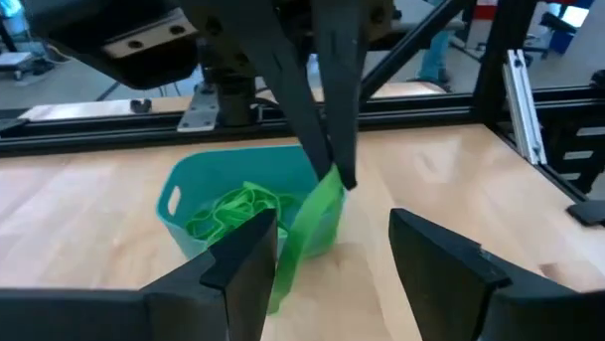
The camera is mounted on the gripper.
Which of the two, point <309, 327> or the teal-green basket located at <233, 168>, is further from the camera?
teal-green basket located at <233, 168>
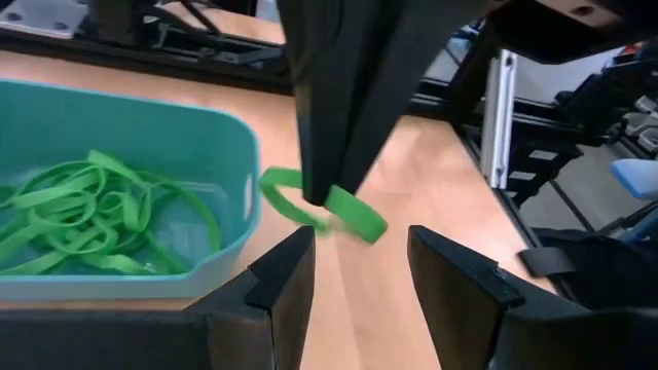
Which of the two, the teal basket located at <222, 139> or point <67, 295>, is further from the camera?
teal basket located at <222, 139>
